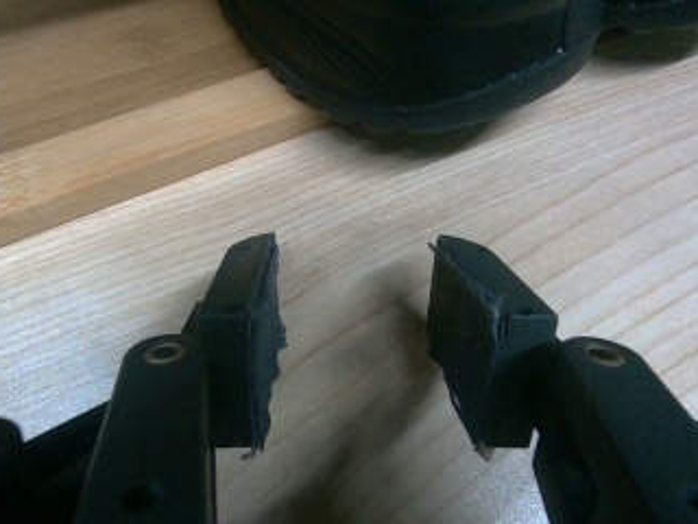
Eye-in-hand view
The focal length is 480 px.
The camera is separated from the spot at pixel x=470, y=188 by 5.3 in.
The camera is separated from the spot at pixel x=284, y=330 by 4.2 in.
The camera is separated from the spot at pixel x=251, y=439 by 2.8 in.
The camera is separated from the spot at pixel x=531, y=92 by 4.4 in.
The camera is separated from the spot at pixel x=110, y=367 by 4.0 in.
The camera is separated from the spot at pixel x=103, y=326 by 4.1 in.
